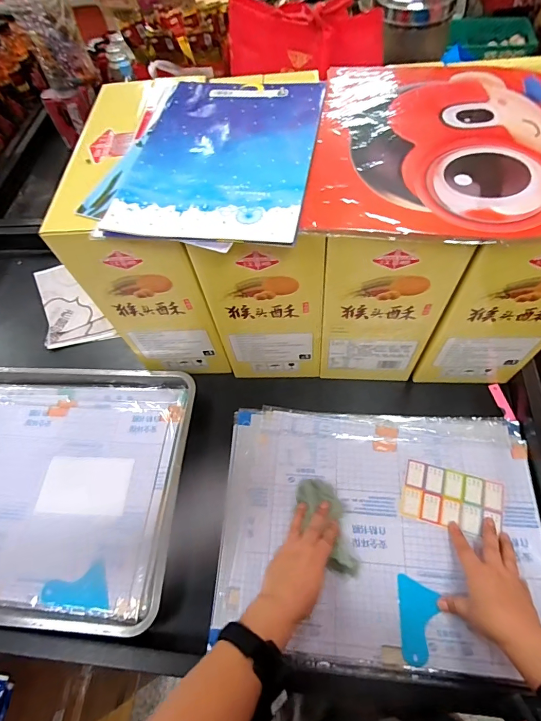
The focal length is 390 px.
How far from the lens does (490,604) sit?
0.461m

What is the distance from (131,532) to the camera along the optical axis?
1.928 feet

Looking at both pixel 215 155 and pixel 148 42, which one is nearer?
pixel 215 155

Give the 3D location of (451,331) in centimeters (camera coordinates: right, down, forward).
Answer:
(26.0, -4.2, 55.4)

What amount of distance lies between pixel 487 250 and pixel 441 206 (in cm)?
7.0

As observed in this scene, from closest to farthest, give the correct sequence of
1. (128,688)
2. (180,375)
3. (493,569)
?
(493,569) → (180,375) → (128,688)

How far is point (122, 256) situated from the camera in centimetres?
46.7

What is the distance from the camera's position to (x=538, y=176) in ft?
1.349

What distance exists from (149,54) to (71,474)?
0.950m

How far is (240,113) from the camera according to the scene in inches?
19.89

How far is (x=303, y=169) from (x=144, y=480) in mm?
507

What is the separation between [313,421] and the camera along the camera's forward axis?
26.45 inches

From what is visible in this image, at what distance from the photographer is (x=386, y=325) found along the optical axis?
0.557m

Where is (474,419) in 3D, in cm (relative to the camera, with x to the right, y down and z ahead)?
(34.3, 9.9, 64.8)

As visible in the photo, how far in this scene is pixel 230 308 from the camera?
0.543 metres

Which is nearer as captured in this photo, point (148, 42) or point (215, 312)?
point (215, 312)

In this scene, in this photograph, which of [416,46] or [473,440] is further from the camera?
[416,46]

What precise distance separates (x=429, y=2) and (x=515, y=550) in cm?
108.2

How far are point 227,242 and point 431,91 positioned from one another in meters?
0.348

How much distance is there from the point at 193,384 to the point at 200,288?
0.218 metres

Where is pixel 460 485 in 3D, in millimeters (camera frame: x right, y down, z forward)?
(294, 194, 600)

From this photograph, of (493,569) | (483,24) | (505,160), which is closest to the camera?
(505,160)

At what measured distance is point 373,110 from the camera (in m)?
0.494
